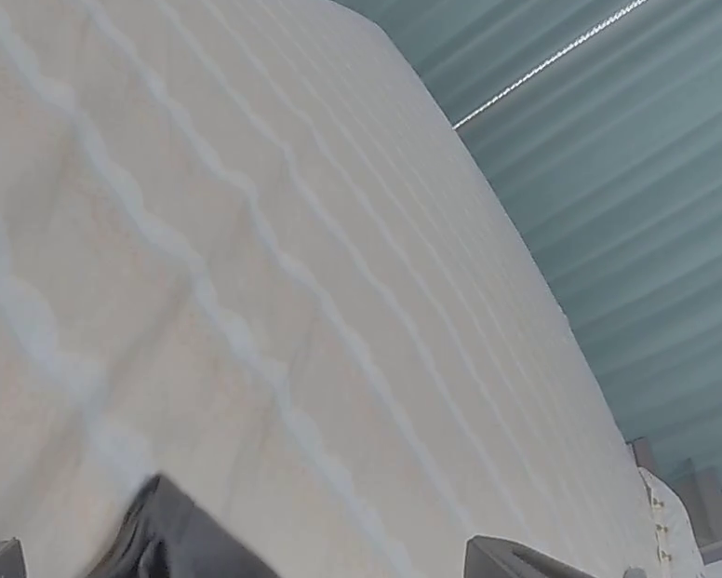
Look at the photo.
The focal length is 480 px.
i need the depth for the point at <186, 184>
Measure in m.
0.228
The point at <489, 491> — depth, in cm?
35.7
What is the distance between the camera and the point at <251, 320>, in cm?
22.0
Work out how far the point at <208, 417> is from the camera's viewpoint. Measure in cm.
17.2
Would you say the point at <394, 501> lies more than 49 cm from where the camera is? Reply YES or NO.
NO
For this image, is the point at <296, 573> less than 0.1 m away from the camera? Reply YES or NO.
NO
